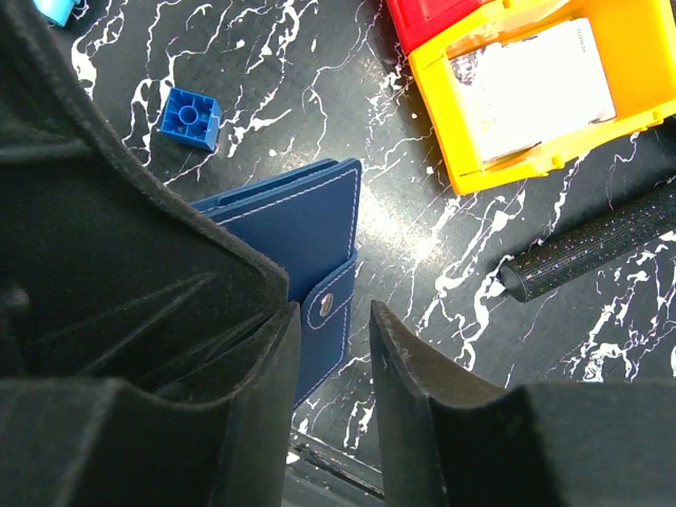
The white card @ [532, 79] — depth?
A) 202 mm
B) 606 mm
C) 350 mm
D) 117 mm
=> C
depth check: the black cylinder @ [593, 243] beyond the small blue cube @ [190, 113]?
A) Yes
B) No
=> A
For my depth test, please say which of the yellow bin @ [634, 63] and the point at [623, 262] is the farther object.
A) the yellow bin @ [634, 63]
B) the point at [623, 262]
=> B
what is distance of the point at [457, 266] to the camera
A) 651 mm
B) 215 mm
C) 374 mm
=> C
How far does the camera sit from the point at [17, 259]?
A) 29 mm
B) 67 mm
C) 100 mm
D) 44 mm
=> B
